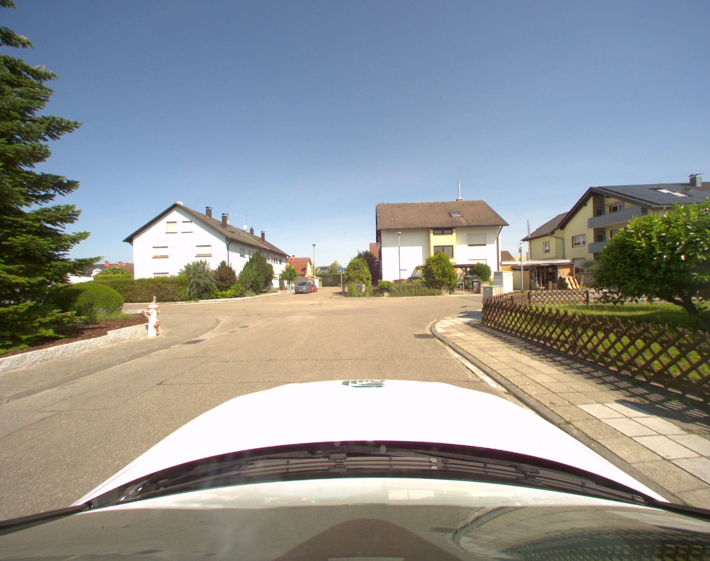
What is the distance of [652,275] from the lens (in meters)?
5.49

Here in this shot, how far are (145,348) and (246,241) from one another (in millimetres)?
29697

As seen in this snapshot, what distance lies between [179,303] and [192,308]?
664 centimetres

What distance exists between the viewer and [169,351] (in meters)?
6.46

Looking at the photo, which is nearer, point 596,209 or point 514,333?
point 514,333

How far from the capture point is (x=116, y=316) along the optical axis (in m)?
10.2

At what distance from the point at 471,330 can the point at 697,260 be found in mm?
4392

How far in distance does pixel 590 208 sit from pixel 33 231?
42.1 metres

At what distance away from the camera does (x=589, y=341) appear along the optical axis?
16.5 feet

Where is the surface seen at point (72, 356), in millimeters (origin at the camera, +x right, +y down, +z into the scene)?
(-6266, 1668, 5786)

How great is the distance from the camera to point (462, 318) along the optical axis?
929cm

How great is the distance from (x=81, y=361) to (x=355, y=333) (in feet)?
19.6

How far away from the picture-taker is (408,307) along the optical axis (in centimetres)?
1362

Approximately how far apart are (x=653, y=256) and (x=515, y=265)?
2468 centimetres

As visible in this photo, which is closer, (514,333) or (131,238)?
(514,333)

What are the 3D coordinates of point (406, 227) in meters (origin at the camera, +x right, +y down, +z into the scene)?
(4.94, -5.34, 27.96)

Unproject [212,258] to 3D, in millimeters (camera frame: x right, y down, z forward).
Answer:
(-15991, -2119, 28740)

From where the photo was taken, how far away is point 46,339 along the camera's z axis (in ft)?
20.8

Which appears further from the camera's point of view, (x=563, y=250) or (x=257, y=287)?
(x=563, y=250)

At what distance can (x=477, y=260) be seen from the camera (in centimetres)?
2854

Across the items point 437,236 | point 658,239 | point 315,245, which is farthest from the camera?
point 315,245

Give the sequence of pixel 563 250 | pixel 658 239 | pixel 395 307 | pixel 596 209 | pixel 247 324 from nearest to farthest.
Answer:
pixel 658 239, pixel 247 324, pixel 395 307, pixel 596 209, pixel 563 250

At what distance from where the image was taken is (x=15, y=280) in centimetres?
515
